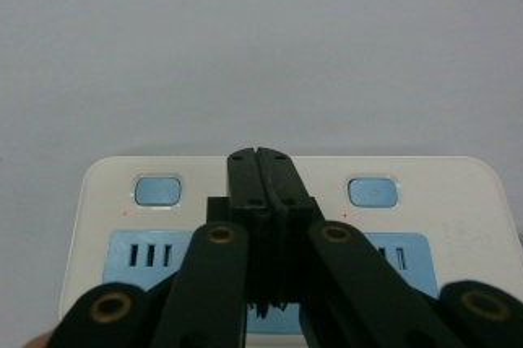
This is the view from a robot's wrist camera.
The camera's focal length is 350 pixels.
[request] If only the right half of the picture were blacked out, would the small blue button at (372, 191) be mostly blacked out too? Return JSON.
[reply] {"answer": "yes"}
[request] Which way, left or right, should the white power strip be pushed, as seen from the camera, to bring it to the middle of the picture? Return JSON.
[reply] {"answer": "left"}
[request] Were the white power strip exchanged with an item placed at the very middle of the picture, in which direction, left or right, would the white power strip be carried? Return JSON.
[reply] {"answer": "left"}
